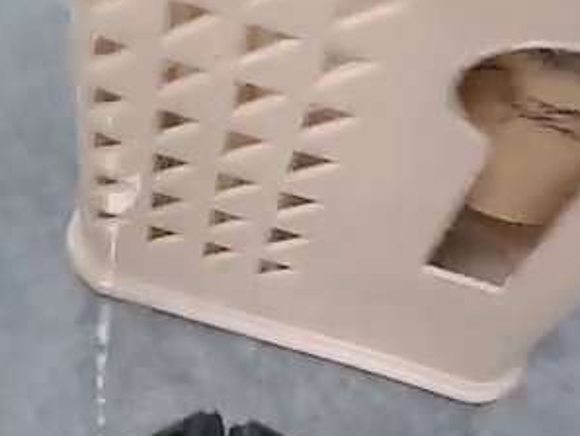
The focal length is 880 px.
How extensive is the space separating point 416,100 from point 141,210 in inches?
3.42

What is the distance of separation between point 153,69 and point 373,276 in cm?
8.2

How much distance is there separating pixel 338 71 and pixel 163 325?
4.61 inches

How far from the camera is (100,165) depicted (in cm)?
22.0

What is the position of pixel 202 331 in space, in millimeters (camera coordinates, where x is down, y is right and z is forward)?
(34, -26, 263)

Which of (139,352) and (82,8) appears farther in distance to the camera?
(139,352)

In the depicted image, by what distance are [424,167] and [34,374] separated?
0.126m

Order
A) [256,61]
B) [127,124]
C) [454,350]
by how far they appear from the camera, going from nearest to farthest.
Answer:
[256,61] < [127,124] < [454,350]

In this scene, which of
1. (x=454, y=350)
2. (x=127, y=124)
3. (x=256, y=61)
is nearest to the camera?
(x=256, y=61)

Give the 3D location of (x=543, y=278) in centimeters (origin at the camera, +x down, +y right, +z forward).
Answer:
(1.5, 6.2, 21.5)

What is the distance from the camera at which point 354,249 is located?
22.2cm

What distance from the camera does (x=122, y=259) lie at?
25.4 cm

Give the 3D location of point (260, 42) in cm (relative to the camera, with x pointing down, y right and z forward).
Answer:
(-3.4, -0.6, 17.3)

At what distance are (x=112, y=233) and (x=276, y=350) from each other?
61mm

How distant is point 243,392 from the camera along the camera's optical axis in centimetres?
25.4

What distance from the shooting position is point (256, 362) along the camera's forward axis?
26.0 centimetres

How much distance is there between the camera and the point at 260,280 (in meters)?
0.246

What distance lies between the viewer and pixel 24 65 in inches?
12.06

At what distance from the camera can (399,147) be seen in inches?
7.37

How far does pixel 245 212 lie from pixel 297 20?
0.066m

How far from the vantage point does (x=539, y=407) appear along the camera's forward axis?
271mm

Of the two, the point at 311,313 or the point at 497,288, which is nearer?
the point at 497,288

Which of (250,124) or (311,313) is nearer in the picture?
(250,124)
